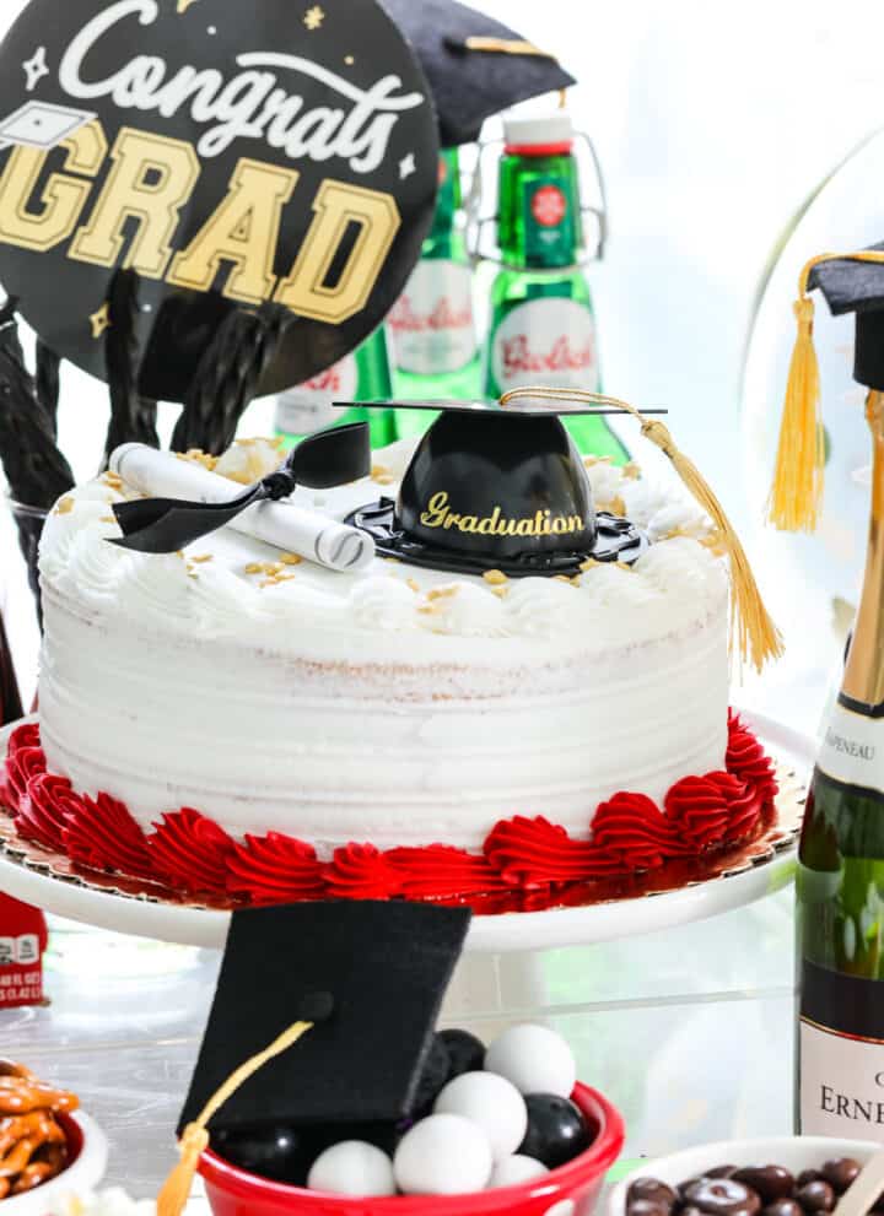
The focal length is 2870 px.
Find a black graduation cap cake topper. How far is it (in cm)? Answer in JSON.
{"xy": [538, 500], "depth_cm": 91.9}
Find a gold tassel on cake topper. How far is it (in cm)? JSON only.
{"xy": [742, 577], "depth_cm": 94.5}
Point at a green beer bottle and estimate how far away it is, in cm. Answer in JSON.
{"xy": [544, 279], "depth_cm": 125.6}
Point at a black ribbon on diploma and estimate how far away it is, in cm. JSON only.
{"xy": [208, 518], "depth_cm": 89.3}
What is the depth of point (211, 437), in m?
1.122
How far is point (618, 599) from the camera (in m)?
0.899
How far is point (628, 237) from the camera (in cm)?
157.0
